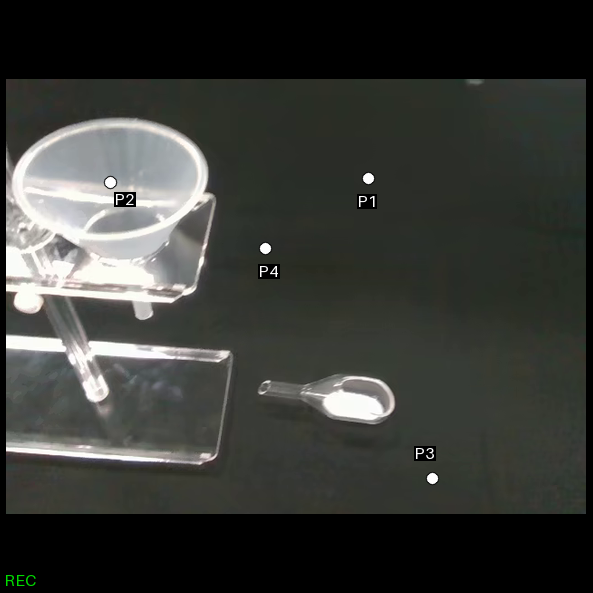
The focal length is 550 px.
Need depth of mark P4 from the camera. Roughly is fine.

55 centimetres

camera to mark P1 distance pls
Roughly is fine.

63 centimetres

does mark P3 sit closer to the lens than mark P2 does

no

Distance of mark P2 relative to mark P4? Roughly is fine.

26 centimetres

